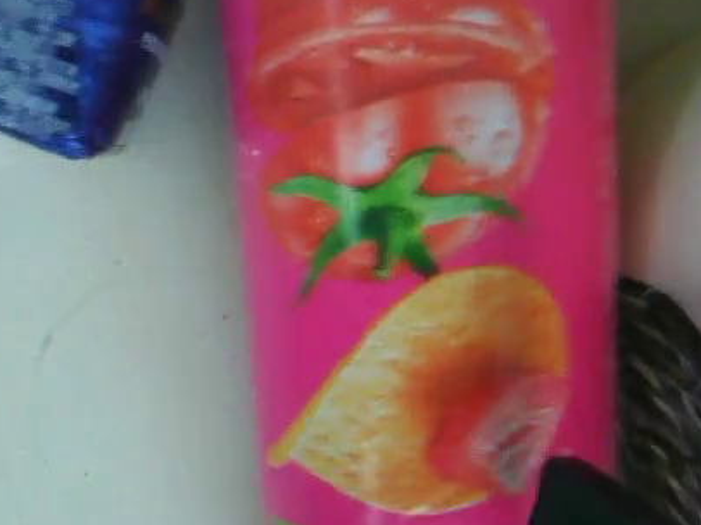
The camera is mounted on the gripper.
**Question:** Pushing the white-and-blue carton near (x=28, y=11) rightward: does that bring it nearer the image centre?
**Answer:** Yes

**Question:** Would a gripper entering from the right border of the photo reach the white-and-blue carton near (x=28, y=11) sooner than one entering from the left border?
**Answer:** No

